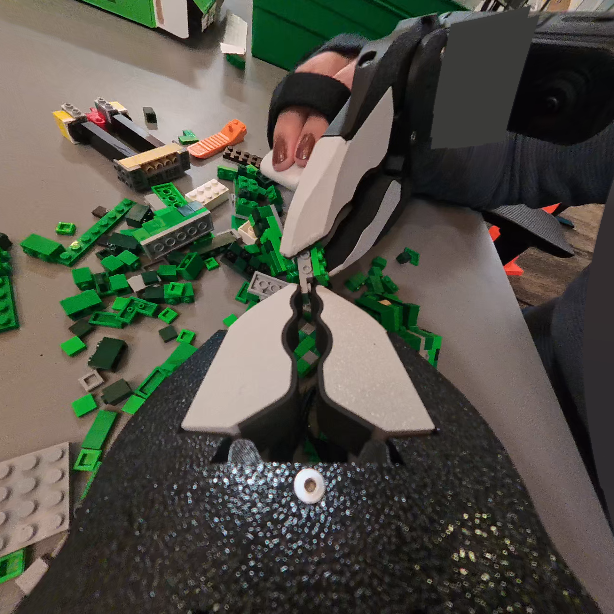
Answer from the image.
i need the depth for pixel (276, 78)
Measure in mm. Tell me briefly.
Along the camera's viewing axis, pixel (276, 78) is 359 mm out.
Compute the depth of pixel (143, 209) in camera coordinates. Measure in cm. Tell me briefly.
The depth of pixel (143, 209) is 18.0 cm.
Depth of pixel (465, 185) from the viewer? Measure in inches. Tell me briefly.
The distance from the camera to pixel (465, 185) is 11.5 in.
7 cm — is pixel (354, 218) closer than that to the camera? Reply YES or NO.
NO.
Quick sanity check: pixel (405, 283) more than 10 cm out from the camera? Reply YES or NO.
YES.
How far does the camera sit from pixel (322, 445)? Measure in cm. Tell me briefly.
Pixel (322, 445) lies at roughly 14.5 cm from the camera.
